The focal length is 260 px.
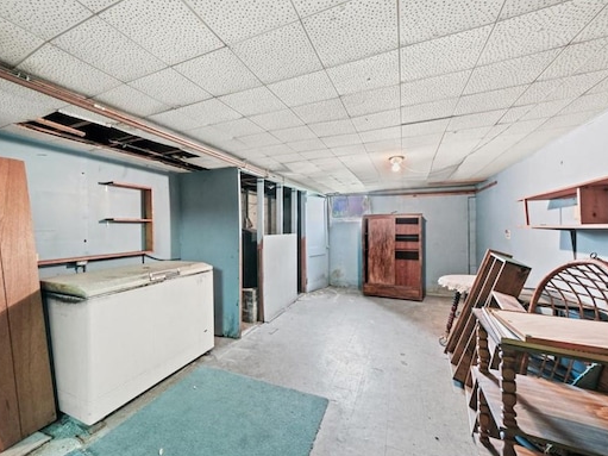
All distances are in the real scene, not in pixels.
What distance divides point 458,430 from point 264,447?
4.52ft

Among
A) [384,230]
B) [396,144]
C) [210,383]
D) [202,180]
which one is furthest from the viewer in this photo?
[384,230]

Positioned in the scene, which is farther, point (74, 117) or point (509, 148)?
point (509, 148)

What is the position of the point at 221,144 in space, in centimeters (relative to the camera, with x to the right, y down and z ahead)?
(-90, -89, 273)

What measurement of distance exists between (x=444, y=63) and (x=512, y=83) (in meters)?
0.60

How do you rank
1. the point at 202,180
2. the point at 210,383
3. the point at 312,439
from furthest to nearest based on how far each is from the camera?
the point at 202,180 → the point at 210,383 → the point at 312,439

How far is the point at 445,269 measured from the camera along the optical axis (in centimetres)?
595

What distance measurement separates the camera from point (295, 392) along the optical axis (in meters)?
2.34

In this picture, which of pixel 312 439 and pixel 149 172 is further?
pixel 149 172

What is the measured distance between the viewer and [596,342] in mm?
1026

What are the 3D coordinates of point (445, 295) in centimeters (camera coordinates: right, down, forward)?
(289, 141, 583)

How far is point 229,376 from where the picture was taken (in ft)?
8.28

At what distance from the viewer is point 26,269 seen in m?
1.81

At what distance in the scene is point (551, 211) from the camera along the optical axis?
3.08 metres

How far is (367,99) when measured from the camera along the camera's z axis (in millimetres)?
1892

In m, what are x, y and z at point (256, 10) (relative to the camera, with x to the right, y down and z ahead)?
(-0.20, -0.88, 1.04)

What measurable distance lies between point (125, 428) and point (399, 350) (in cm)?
279

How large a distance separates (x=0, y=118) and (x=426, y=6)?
271 cm

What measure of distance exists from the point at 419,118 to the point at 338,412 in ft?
8.09

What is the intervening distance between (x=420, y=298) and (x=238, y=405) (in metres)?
4.35

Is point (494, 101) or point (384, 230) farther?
point (384, 230)

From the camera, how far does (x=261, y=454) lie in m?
1.67

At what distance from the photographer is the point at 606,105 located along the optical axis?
2143 millimetres
